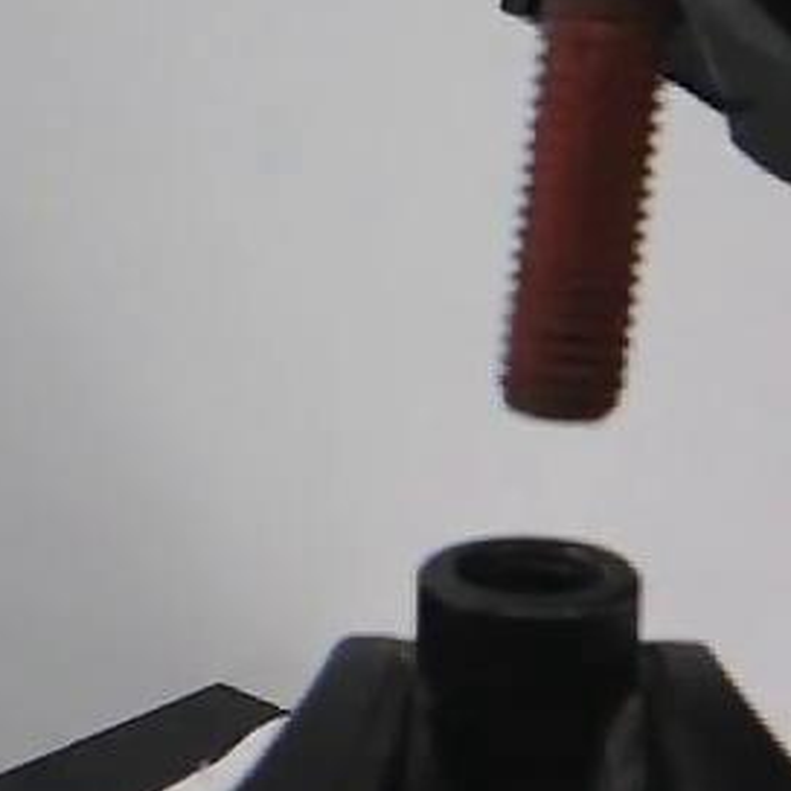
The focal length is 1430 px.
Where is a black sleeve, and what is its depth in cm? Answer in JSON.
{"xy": [524, 725], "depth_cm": 10.1}
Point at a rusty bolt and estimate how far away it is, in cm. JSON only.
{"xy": [585, 245], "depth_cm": 8.1}
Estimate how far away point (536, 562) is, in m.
0.111
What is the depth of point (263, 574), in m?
0.877
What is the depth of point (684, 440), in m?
0.731
